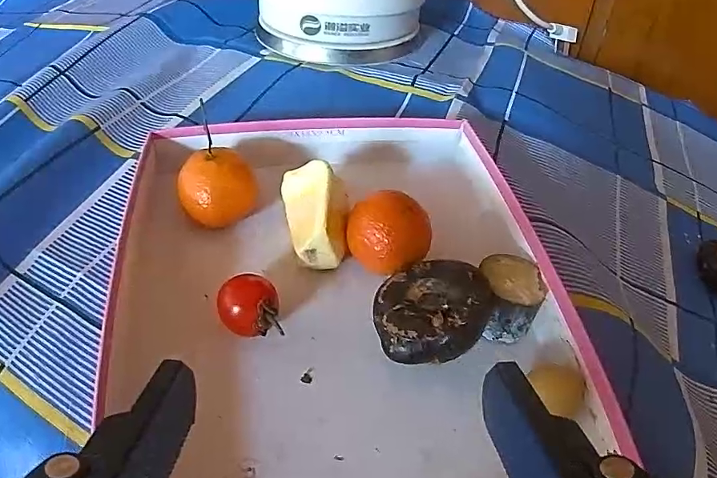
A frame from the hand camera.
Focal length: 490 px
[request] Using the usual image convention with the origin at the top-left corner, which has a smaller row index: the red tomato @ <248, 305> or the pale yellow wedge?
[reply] the pale yellow wedge
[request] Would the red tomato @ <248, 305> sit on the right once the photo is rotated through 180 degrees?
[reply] yes
